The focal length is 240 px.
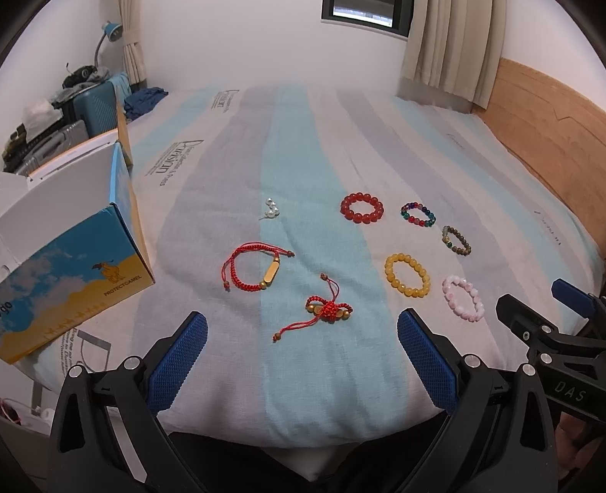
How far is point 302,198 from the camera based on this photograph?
1.225 ft

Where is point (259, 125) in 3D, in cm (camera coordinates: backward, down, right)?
(-65.3, -37.3, -13.5)

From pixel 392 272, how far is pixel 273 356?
0.173 m

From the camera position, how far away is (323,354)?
0.208 metres

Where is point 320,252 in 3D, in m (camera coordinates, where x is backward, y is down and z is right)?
(-0.295, 0.008, 0.022)

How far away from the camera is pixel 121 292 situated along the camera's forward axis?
20.9 centimetres

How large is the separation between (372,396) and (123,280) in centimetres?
28.4

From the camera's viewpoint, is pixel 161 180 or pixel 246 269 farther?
pixel 161 180

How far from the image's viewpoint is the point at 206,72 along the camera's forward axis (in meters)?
0.914

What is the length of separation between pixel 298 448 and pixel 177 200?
0.386 meters

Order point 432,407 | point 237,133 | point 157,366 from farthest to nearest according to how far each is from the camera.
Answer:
point 237,133 → point 432,407 → point 157,366

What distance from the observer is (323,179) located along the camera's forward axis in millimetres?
423

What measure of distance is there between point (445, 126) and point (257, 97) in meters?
0.898

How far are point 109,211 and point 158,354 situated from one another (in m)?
0.165

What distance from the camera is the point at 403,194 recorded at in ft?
1.354

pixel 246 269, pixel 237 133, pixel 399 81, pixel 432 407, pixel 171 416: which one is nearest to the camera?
pixel 171 416

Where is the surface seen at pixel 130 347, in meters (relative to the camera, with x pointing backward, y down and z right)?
(-0.183, 0.106, -0.183)

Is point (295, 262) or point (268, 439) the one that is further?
point (295, 262)

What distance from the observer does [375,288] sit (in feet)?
0.861

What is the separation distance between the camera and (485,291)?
26.7 centimetres

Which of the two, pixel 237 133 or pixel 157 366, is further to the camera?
pixel 237 133

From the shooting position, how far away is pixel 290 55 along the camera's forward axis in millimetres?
907

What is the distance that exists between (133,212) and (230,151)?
11.84 inches
